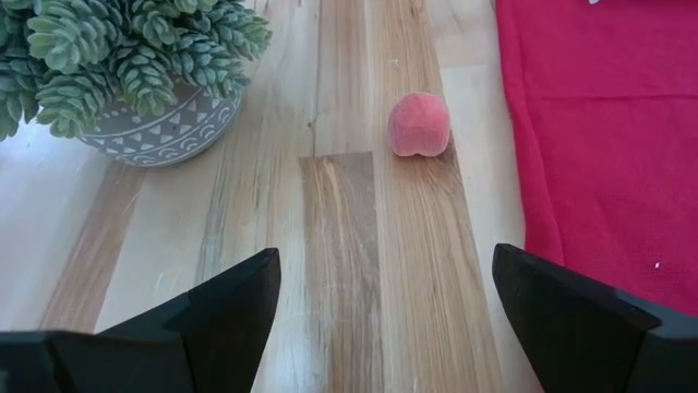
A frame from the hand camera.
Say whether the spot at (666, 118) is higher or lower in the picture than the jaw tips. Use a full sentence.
In the picture, the spot at (666, 118) appears higher than the jaw tips.
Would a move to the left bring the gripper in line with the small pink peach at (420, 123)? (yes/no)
No
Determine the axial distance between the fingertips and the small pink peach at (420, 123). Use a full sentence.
Along the tool axis, the small pink peach at (420, 123) sits beyond the tool tip by 8 cm.
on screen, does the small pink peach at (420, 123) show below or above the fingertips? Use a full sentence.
In the frame, the small pink peach at (420, 123) is above the fingertips.
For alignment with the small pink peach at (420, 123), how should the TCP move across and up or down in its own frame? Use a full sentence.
In the gripper frame, pointing the fingers straight at the small pink peach at (420, 123) calls for a shift of 2 cm to the right and 3 cm up.
